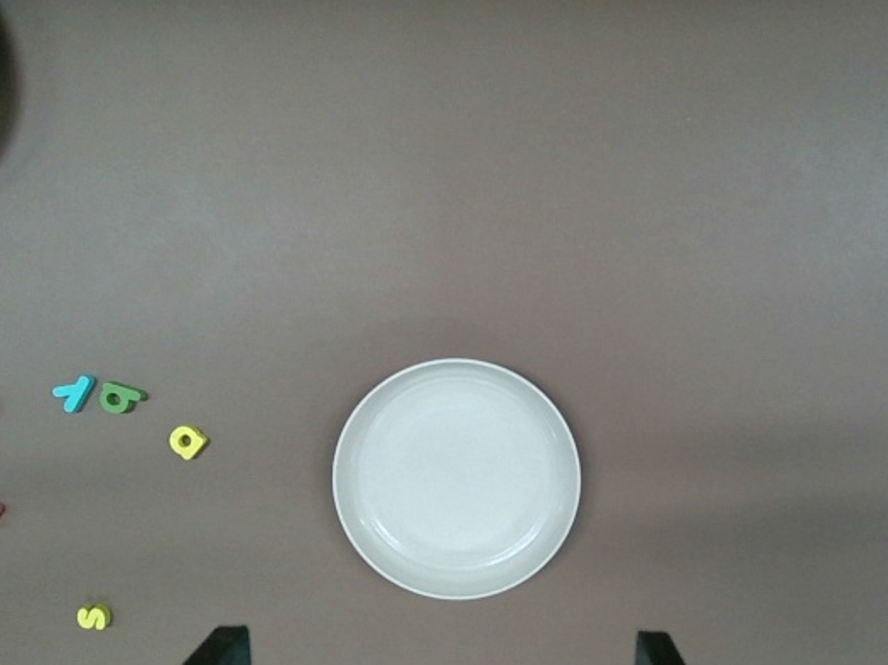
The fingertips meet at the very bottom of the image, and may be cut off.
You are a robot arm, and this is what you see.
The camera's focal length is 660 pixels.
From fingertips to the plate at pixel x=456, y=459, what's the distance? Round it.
0.38 m
